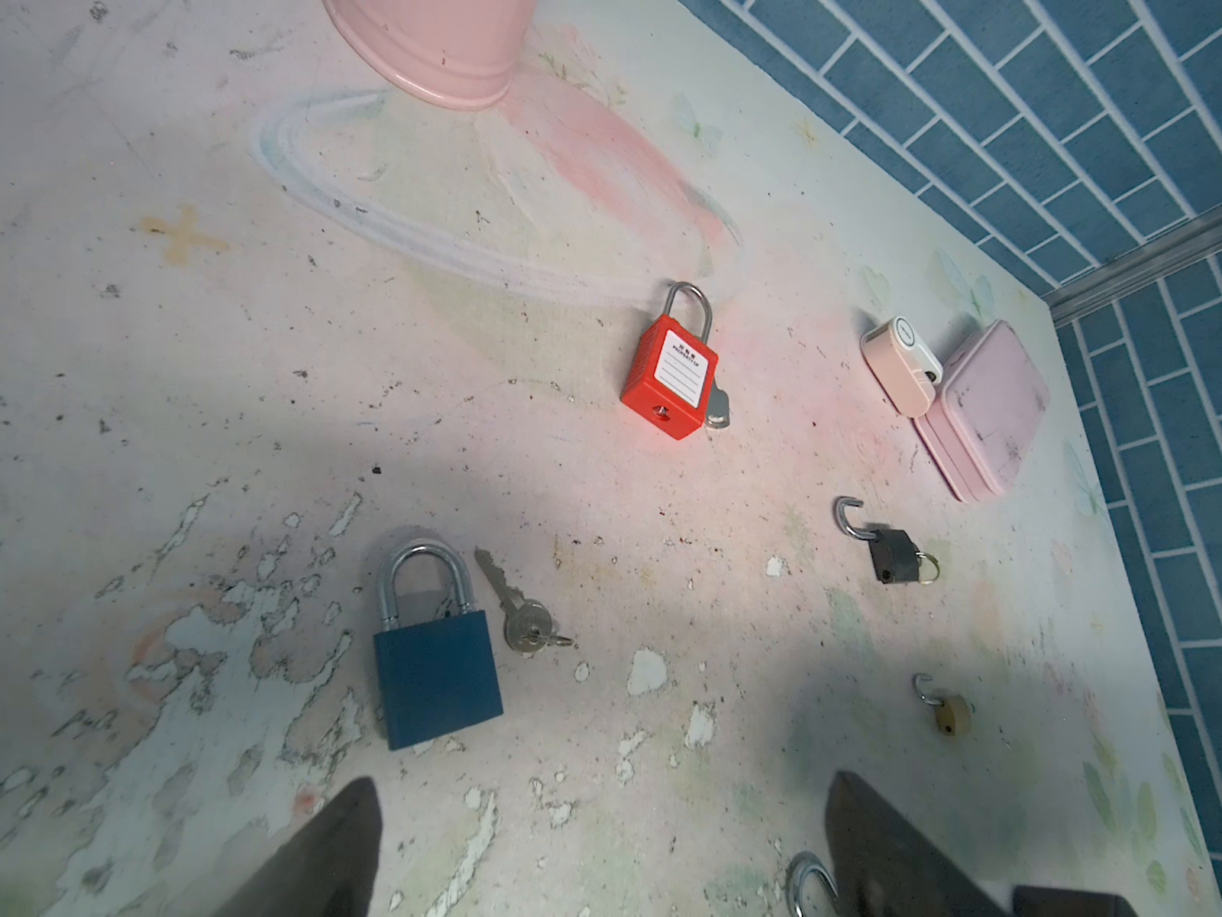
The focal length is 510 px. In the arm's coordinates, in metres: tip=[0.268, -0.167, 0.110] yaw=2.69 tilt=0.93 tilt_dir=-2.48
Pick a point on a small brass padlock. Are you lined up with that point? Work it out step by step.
Small brass padlock: pixel (948, 715)
Spot straight below the gripper: (437, 752)
Gap right in the image ~ 0.304 m
Gap up in the image ~ 0.004 m
Image right, in the arm's axes = (cos(yaw), sin(yaw)) = (cos(2.69), sin(2.69)) = (-0.900, 0.436)
Image up, in the arm's axes = (-sin(yaw), cos(yaw)) = (-0.436, -0.900)
Move = gap right * image right + gap up * image up = 0.304 * (-0.900, 0.436) + 0.004 * (-0.436, -0.900) = (-0.275, 0.129) m
Goal = tip + move = (0.268, -0.167) + (-0.275, 0.129) = (-0.007, -0.038) m
Distance to move = sqrt((-0.275)**2 + 0.129**2) = 0.304 m
Lined up (within 0.02 m)? 0.304 >= 0.02, so no
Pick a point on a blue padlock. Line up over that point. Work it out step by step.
Blue padlock: pixel (438, 682)
Spot straight below the gripper: (437, 752)
Gap right in the image ~ -0.006 m
Gap up in the image ~ 0.021 m
Image right, in the arm's axes = (cos(yaw), sin(yaw)) = (cos(2.69), sin(2.69)) = (-0.900, 0.436)
Image up, in the arm's axes = (-sin(yaw), cos(yaw)) = (-0.436, -0.900)
Move = gap right * image right + gap up * image up = -0.006 * (-0.900, 0.436) + 0.021 * (-0.436, -0.900) = (-0.004, -0.022) m
Goal = tip + move = (0.268, -0.167) + (-0.004, -0.022) = (0.264, -0.189) m
Distance to move = sqrt((-0.004)**2 + (-0.022)**2) = 0.022 m
Lined up already (within 0.02 m)? 0.022 >= 0.02, so no
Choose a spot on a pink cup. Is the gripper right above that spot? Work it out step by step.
Pink cup: pixel (432, 48)
Spot straight below the gripper: (437, 752)
Gap right in the image ~ -0.035 m
Gap up in the image ~ 0.270 m
Image right, in the arm's axes = (cos(yaw), sin(yaw)) = (cos(2.69), sin(2.69)) = (-0.900, 0.436)
Image up, in the arm's axes = (-sin(yaw), cos(yaw)) = (-0.436, -0.900)
Move = gap right * image right + gap up * image up = -0.035 * (-0.900, 0.436) + 0.270 * (-0.436, -0.900) = (-0.086, -0.258) m
Goal = tip + move = (0.268, -0.167) + (-0.086, -0.258) = (0.182, -0.425) m
Distance to move = sqrt((-0.086)**2 + (-0.258)**2) = 0.272 m
Lined up (within 0.02 m)? 0.272 >= 0.02, so no
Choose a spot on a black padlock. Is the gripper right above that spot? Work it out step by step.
Black padlock: pixel (894, 552)
Spot straight below the gripper: (437, 752)
Gap right in the image ~ 0.268 m
Gap up in the image ~ 0.093 m
Image right, in the arm's axes = (cos(yaw), sin(yaw)) = (cos(2.69), sin(2.69)) = (-0.900, 0.436)
Image up, in the arm's axes = (-sin(yaw), cos(yaw)) = (-0.436, -0.900)
Move = gap right * image right + gap up * image up = 0.268 * (-0.900, 0.436) + 0.093 * (-0.436, -0.900) = (-0.282, 0.033) m
Goal = tip + move = (0.268, -0.167) + (-0.282, 0.033) = (-0.014, -0.134) m
Distance to move = sqrt((-0.282)**2 + 0.033**2) = 0.284 m
Lined up (within 0.02 m)? 0.284 >= 0.02, so no
